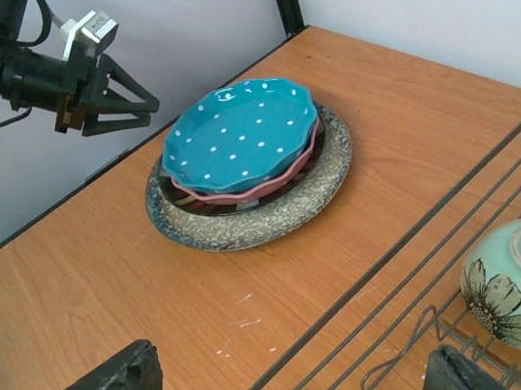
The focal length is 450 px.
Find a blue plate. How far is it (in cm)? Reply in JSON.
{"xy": [238, 138], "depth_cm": 55.3}
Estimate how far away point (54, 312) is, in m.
0.519
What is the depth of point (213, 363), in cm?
42.9
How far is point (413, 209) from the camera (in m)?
0.488
